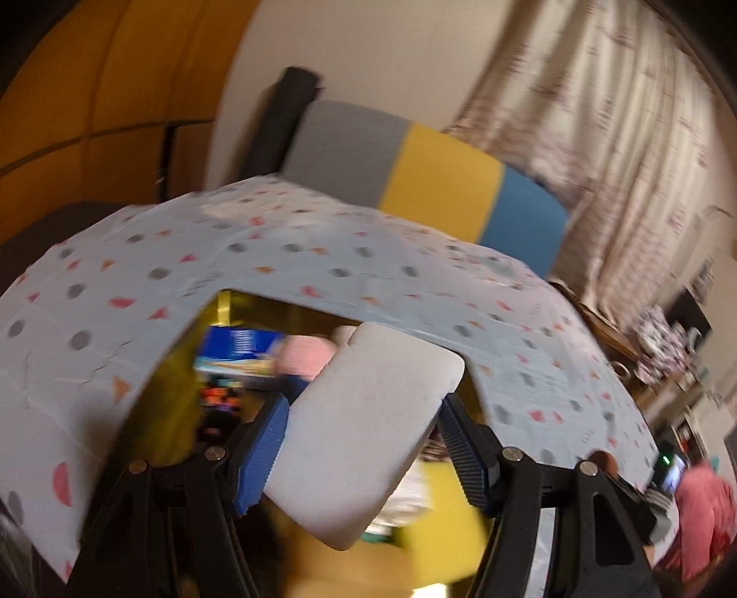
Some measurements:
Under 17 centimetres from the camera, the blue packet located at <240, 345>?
No.

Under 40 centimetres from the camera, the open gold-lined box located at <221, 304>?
Yes.

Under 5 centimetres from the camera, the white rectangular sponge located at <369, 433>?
No.

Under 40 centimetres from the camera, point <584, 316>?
No.

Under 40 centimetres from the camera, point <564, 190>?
No.

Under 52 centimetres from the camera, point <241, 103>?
No.

